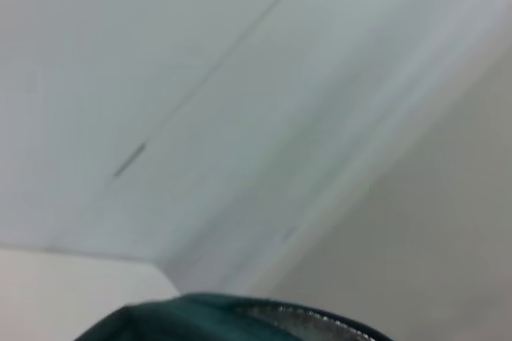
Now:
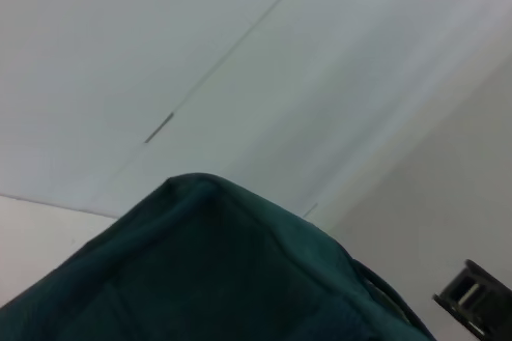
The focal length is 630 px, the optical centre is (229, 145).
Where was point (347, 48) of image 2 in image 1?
[330, 68]
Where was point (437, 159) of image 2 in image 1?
[419, 173]
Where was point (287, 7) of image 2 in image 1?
[267, 30]
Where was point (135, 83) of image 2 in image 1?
[103, 114]
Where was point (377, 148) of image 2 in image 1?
[359, 165]
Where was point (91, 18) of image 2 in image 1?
[52, 48]
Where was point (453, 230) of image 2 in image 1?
[434, 246]
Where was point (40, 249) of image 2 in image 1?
out of view
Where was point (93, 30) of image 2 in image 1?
[55, 61]
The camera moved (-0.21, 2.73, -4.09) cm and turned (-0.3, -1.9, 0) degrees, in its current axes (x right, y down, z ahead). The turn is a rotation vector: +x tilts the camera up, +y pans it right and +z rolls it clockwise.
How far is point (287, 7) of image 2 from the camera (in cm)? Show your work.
In image 1: (267, 30)
Lens distortion: small
Corrected for the turn = (267, 30) rotated by (0.3, 1.9, 0) degrees = (288, 26)
Parallax in y = 26 - 7 = 19 px
Pixels from centre = 26 - 145 = -119 px
Depth = (focal length * move down - pixels from centre * move ahead) / parallax = (630 * 2.73 - (-119) * (-4.09)) / 19 = (1719.9 - 486.71) / 19 = 1233.19 / 19 = 64.9 cm
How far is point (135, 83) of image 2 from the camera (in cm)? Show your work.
In image 1: (103, 114)
Lens distortion: small
Corrected for the turn = (103, 114) rotated by (0.3, 1.9, 0) degrees = (125, 111)
Parallax in y = 111 - 83 = 28 px
Pixels from centre = 111 - 145 = -34 px
Depth = (focal length * move down - pixels from centre * move ahead) / parallax = (630 * 2.73 - (-34) * (-4.09)) / 28 = (1719.9 - 139.06) / 28 = 1580.84 / 28 = 56.5 cm
